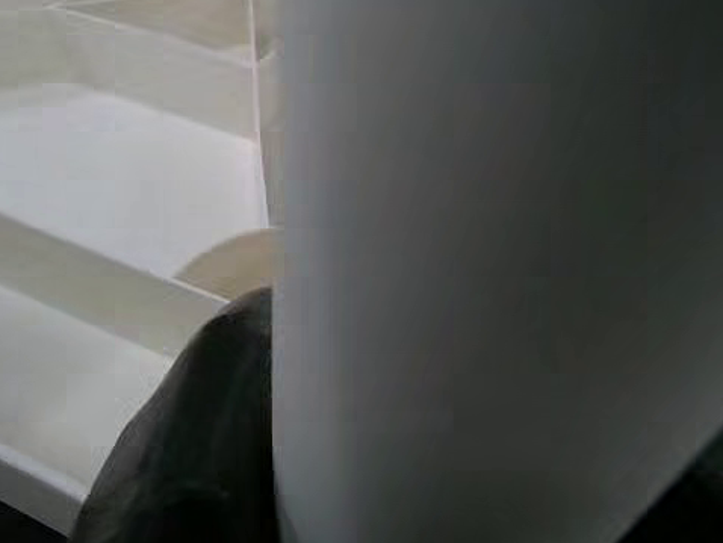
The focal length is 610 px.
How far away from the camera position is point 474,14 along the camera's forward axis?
3.8 centimetres

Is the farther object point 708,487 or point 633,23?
point 708,487

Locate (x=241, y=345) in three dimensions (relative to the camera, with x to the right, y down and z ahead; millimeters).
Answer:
(-13, 8, 67)

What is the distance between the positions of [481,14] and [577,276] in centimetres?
2.2

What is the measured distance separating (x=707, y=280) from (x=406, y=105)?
29 millimetres

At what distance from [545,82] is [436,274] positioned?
0.055ft

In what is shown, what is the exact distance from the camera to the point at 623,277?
48mm

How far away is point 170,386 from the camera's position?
2.53 inches

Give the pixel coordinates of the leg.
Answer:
[537,236]

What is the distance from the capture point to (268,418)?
0.06 m

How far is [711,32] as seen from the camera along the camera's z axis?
0.124ft

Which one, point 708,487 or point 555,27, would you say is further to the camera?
point 708,487

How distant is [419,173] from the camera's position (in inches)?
1.74

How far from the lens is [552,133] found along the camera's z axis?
41mm

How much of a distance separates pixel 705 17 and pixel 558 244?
1.8cm

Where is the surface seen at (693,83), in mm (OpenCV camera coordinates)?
(22, -12, 39)

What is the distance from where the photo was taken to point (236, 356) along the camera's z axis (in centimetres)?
6.6
